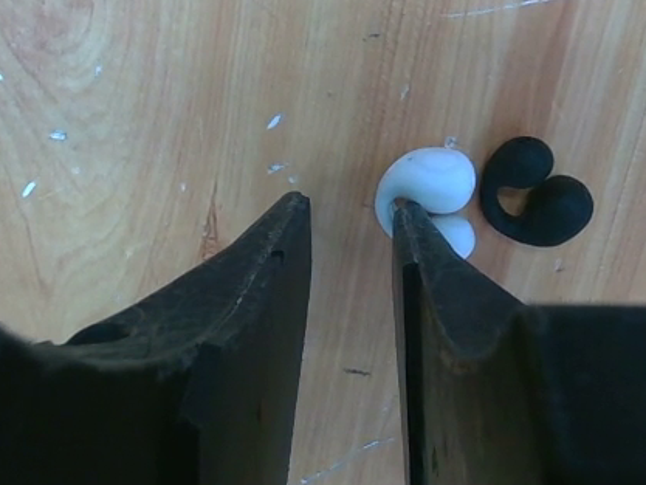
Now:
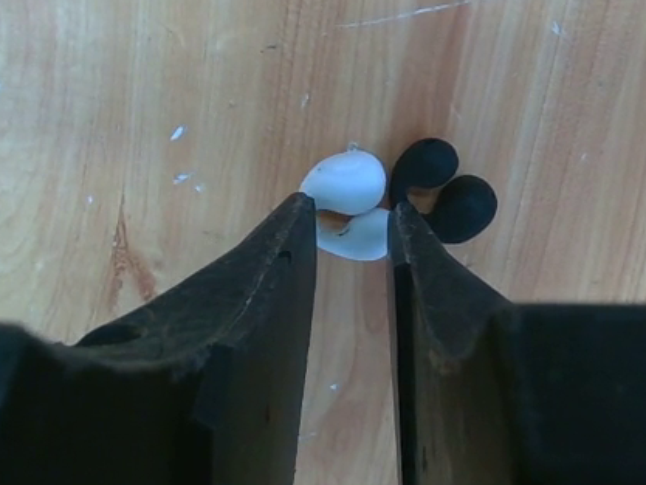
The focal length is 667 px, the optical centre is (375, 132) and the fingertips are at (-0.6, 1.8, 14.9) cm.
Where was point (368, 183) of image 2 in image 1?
[456, 181]
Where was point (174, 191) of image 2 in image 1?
[267, 181]
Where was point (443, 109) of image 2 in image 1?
[544, 105]
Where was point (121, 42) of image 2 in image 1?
[224, 26]
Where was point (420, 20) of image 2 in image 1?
[526, 12]
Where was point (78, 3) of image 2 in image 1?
out of view
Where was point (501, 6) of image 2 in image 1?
[610, 0]
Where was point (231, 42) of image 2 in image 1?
[334, 29]
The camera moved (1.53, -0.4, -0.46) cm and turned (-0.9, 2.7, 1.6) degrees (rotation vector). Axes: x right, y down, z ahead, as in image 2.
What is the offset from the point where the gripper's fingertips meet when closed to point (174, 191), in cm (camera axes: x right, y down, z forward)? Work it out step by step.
Same point in image 1: (267, 181)
Lens distortion: small
Without the rotation = (267, 181) rotated by (0.9, -2.7, -1.6) degrees = (236, 174)
Disparity in x = 236 - 174 = 62 px
Pixels from centre = 236 - 375 = -139 px
Depth = (focal length * move right - pixels from centre * move ahead) / disparity = (667 * 1.53 - (-139) * (-0.46)) / 62 = (1020.51 - 63.94) / 62 = 956.57 / 62 = 15.4 cm
Right of the camera = (x - centre x) * depth / focal length = (174 - 375) * 15.4 / 667 = -4.6 cm
Down from the camera = (y - centre y) * depth / focal length = (191 - 132) * 15.4 / 667 = 1.4 cm
Offset = (right, down, depth) - fingertips = (-4.6, 1.4, 15.4) - (-0.6, 1.8, 14.9) = (-4.0, -0.4, 0.5) cm
Between the fingers? maybe
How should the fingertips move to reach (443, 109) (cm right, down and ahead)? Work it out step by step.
Same point in image 1: (544, 105)
Lens distortion: small
Without the rotation = (544, 105) rotated by (0.9, -2.7, -1.6) degrees = (510, 91)
Disparity in x = 510 - 443 = 67 px
Pixels from centre = 510 - 375 = 135 px
Depth = (focal length * move right - pixels from centre * move ahead) / disparity = (667 * 1.53 - 135 * (-0.46)) / 67 = (1020.51 - (-62.1)) / 67 = 1082.61 / 67 = 16.2 cm
Right of the camera = (x - centre x) * depth / focal length = (443 - 375) * 16.2 / 667 = 1.7 cm
Down from the camera = (y - centre y) * depth / focal length = (109 - 132) * 16.2 / 667 = -0.6 cm
Offset = (right, down, depth) - fingertips = (1.7, -0.6, 16.2) - (-0.6, 1.8, 14.9) = (2.3, -2.4, 1.3) cm
Between the fingers? no
